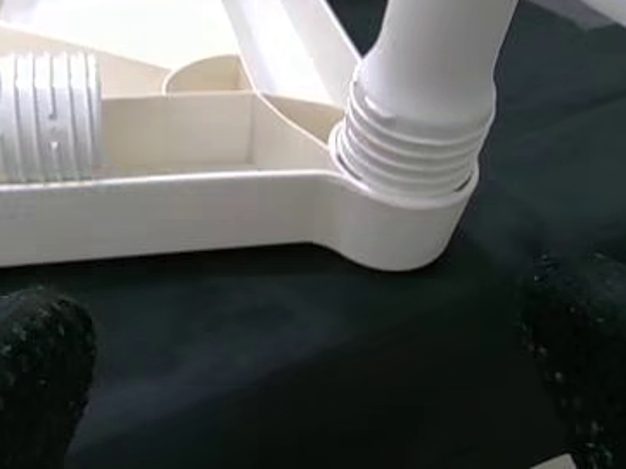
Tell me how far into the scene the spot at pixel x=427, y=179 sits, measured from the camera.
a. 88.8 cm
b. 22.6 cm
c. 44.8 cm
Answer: b
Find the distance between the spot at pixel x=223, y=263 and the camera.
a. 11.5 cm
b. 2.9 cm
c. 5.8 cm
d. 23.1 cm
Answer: d
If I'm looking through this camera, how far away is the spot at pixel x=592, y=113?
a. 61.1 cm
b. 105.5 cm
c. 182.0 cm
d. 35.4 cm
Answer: d
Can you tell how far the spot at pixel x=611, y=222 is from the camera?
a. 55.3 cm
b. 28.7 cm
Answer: b
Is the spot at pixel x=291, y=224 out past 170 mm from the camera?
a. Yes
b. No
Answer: a
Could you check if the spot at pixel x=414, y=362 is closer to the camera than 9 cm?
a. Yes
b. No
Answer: b
